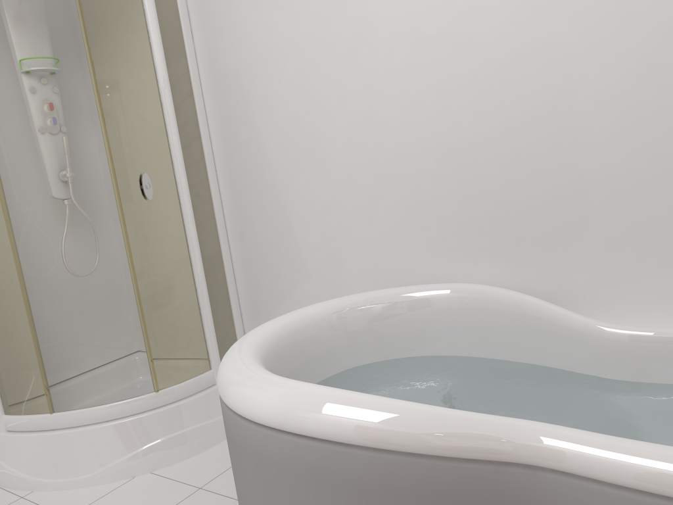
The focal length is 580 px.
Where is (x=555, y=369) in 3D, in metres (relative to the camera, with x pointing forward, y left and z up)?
(1.67, -0.63, -0.34)

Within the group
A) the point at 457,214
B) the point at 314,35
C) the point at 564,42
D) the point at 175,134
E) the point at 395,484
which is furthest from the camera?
the point at 175,134

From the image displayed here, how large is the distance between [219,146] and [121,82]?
0.50 meters

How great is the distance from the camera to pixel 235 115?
249cm

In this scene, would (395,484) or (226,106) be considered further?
(226,106)

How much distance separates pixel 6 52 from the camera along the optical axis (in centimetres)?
273

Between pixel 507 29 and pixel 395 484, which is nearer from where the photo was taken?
pixel 395 484

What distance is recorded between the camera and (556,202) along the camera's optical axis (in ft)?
5.89

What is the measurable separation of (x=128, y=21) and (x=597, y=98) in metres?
1.72

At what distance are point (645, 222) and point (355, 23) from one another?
1165mm

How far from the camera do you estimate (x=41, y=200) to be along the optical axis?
9.31 feet

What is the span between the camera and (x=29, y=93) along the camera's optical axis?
2.62 meters

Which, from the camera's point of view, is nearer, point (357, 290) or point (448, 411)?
point (448, 411)

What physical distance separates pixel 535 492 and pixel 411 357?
909mm

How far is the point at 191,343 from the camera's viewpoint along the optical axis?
2.45 metres

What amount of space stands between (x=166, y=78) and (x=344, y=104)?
0.76 meters

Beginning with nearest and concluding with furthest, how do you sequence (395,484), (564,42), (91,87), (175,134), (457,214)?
(395,484) < (564,42) < (457,214) < (175,134) < (91,87)

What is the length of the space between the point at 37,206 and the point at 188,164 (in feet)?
2.97

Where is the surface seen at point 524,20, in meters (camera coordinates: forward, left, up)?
(1.74, -0.56, 0.69)

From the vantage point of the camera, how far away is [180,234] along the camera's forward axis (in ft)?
7.93

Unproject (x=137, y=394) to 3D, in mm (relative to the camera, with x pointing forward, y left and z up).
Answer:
(2944, 1008, -715)

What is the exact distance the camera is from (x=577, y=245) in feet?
5.86

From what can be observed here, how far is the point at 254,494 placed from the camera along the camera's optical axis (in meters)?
1.32
